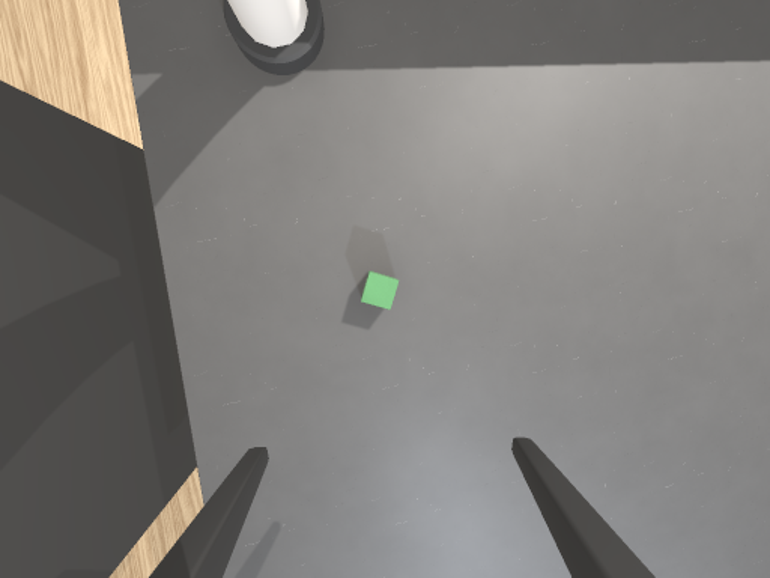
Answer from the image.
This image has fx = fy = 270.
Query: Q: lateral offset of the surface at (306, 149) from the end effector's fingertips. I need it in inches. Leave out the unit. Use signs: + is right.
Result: -3.3
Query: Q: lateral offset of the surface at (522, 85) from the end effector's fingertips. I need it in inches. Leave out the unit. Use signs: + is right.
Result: 5.9
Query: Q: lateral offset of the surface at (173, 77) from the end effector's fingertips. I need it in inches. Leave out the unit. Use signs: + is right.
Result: -8.2
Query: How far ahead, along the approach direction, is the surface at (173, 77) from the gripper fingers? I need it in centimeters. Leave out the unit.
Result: 23.5
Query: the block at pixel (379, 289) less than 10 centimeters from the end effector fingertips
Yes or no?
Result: No.
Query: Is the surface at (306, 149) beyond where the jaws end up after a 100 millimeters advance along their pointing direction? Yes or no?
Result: Yes.
